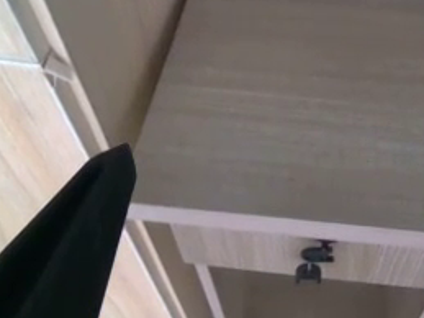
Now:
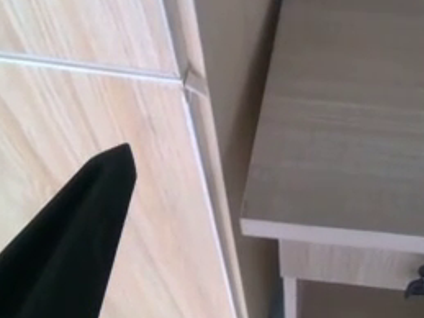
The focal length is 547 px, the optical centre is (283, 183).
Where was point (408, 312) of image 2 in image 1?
[350, 304]
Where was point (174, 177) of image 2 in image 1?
[63, 163]
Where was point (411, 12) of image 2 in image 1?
[315, 2]
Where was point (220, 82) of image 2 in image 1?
[95, 68]
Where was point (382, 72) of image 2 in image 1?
[277, 61]
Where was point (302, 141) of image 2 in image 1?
[188, 127]
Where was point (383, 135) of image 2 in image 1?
[270, 121]
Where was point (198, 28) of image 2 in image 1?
[50, 13]
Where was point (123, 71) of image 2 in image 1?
out of view
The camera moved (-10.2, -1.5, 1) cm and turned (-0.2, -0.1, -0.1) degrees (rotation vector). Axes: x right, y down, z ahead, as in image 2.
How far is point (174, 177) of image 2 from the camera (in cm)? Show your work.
Match in image 1: (63, 163)
Lens distortion: small
With the camera's turn undone = (63, 163) rotated by (0.2, 0.1, 0.1) degrees = (64, 161)
Shift in x = 64 - 174 = -110 px
Pixels from centre = 64 - 283 = -219 px
Depth = (focal length × move right - pixels from centre × move ahead) / shift = (547 × (-10.2) - (-219) × 1) / (-110) = (-5579.4 - (-219)) / (-110) = -5360.4 / (-110) = 48.7 cm
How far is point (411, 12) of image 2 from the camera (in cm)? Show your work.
Match in image 1: (315, 2)
Lens distortion: small
With the camera's turn undone = (315, 2) rotated by (0.2, 0.1, 0.1) degrees = (316, 0)
Shift in x = 316 - 411 = -95 px
Pixels from centre = 316 - 283 = 33 px
Depth = (focal length × move right - pixels from centre × move ahead) / shift = (547 × (-10.2) - 33 × 1) / (-95) = (-5579.4 - 33) / (-95) = -5612.4 / (-95) = 59.1 cm
